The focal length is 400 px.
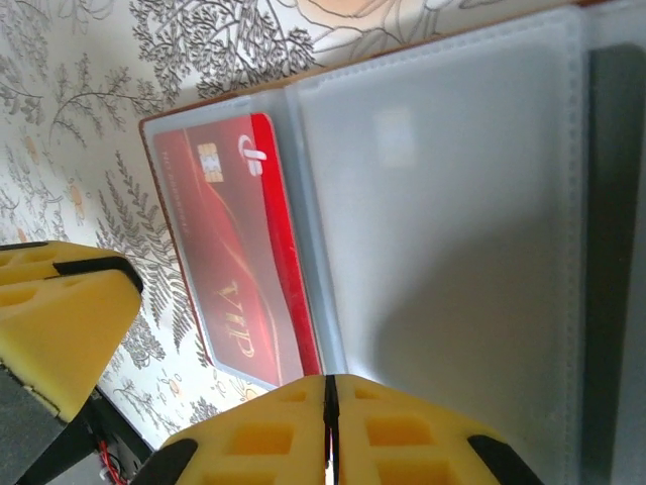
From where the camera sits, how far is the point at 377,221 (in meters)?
0.085

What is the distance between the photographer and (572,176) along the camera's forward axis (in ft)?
0.203

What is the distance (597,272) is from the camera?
2.61 inches

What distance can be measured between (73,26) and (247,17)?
10.7 centimetres

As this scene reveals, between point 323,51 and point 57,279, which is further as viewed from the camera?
point 57,279

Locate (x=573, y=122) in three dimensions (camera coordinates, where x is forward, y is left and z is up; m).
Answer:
(0.060, -0.038, 0.018)

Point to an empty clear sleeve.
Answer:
(444,222)

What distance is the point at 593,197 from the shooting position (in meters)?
0.063

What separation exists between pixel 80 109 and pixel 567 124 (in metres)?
0.200

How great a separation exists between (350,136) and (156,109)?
0.092 metres

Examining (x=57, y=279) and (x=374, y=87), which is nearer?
(x=374, y=87)

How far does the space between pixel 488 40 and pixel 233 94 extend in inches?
2.77

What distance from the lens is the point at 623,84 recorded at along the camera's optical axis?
5.8 centimetres

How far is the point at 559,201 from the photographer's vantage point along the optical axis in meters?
0.063

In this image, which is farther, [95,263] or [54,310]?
[95,263]

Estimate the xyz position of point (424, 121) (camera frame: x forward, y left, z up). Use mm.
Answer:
(72, -18, 22)

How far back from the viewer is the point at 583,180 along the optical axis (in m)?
0.062

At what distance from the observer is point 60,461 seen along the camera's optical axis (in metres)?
0.324
